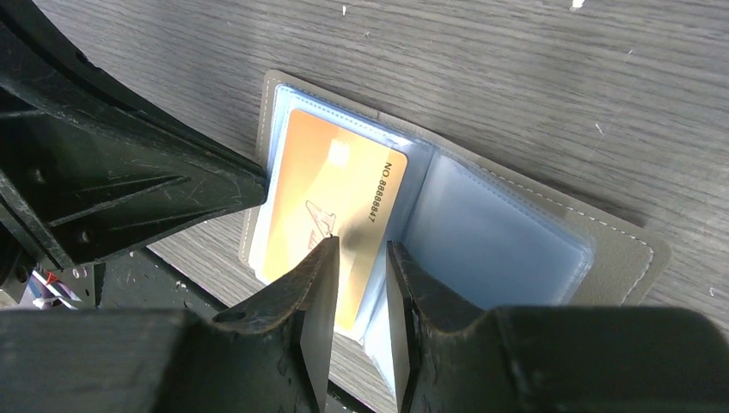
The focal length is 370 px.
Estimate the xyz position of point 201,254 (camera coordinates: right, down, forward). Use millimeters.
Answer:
(-101, 28, 226)

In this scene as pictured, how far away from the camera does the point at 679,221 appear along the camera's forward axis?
107mm

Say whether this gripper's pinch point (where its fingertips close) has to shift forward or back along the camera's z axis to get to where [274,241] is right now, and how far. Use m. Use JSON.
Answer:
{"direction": "forward", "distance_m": 0.027}

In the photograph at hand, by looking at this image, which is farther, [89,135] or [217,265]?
[217,265]

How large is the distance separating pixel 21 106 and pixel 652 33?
0.594 ft

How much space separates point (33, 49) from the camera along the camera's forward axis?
0.12 meters

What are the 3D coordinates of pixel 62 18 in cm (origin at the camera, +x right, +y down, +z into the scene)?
(-19.8, -12.3, 23.9)

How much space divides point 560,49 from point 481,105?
1.09 inches

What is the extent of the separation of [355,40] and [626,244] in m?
0.12

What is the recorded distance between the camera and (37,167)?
0.409ft

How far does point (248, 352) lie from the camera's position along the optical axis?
4.6cm

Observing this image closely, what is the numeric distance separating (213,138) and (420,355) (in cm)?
17.4

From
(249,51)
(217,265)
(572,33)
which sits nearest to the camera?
(572,33)

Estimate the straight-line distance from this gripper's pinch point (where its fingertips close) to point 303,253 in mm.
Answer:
32

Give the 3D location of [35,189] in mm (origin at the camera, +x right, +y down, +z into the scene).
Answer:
(-112, -6, 124)

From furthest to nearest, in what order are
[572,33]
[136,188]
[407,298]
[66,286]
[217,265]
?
[66,286] → [217,265] → [136,188] → [572,33] → [407,298]

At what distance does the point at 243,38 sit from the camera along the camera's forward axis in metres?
0.17

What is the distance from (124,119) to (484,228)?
0.434 ft

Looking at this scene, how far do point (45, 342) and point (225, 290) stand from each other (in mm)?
202

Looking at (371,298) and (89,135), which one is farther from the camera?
(371,298)

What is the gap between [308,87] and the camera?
0.16 m

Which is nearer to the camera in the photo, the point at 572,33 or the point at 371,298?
the point at 572,33

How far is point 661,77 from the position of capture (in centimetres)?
10.1

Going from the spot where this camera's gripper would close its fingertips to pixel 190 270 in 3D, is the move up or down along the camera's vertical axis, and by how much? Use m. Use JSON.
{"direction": "down", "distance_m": 0.023}

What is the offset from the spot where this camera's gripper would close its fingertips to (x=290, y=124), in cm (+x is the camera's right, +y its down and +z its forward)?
(-2.9, -5.2, 0.7)

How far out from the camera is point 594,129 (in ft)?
0.37

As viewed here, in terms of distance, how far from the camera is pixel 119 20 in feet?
0.69
